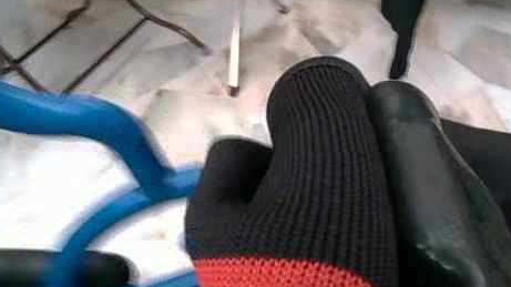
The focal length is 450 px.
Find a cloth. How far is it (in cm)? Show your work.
Position in the image: (292, 242)
Endpoints: (188, 244), (391, 214)
Size in the image = √((391 − 188)² + (244 − 214)²) = 205 px
Physical size ≈ 3.2 cm
Distance = focal length × physical size ÷ size in the image = 450 × 3.2 ÷ 205 = 7.0 cm
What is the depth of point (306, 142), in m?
0.069
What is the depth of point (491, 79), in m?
1.246
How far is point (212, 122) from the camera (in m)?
1.248
